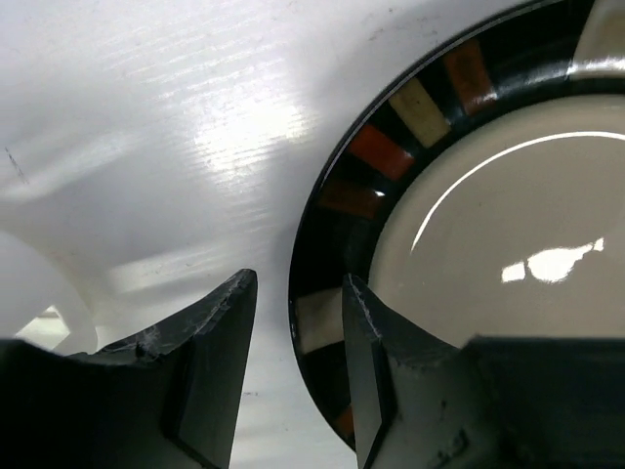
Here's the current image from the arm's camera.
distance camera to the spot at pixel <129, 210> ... 6.7 in.
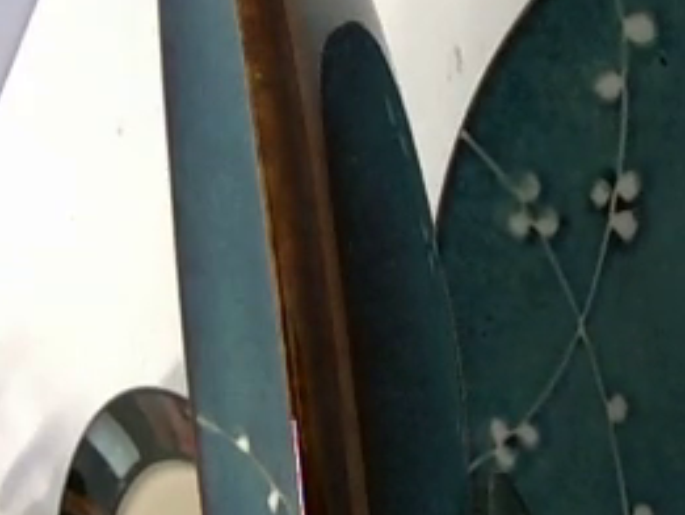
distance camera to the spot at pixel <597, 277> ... 10.7 in.
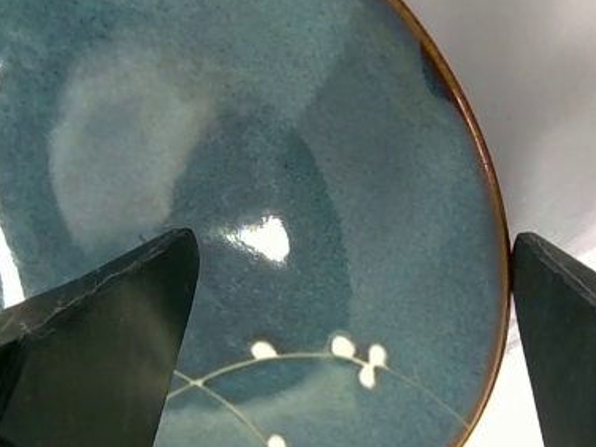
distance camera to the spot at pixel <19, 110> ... 8.2 in.
